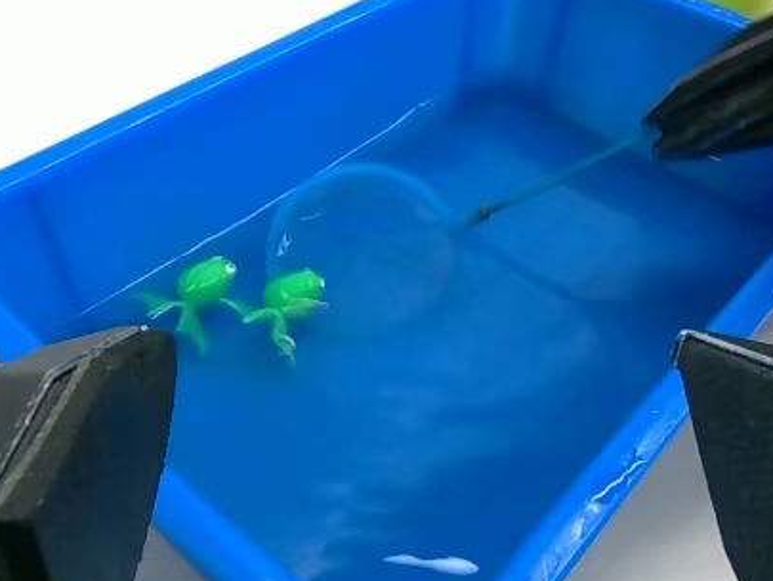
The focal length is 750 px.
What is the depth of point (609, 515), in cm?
16.3
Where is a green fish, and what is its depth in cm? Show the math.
Pixel: (292, 295)
Endpoints: (268, 322), (314, 271)
Apparent span = √((314 - 268)² + (322 - 271)²) = 69 px
Actual span ≈ 2.4 cm
Distance from the camera = focal length × actual span / apparent span = 750 × 2.4 / 69 = 26.1 cm
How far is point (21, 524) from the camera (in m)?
0.058
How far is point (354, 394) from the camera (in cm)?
24.6
